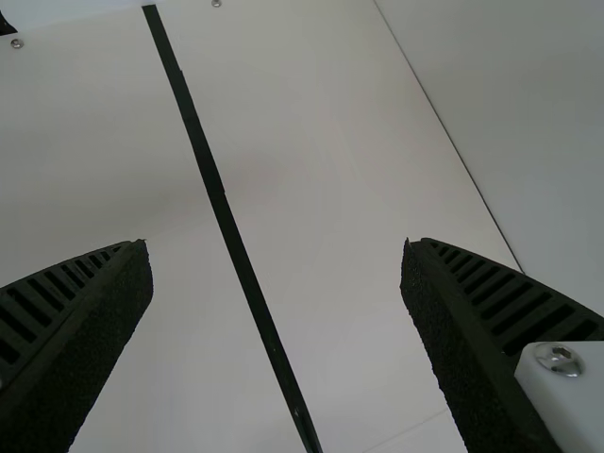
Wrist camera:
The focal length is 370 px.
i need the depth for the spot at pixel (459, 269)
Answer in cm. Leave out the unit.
9.7

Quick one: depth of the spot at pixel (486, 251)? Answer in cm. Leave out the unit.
45.0

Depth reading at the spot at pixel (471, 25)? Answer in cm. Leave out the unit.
40.3

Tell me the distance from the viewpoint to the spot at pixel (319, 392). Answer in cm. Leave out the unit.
38.2

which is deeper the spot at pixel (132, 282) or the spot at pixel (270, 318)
spot at pixel (270, 318)

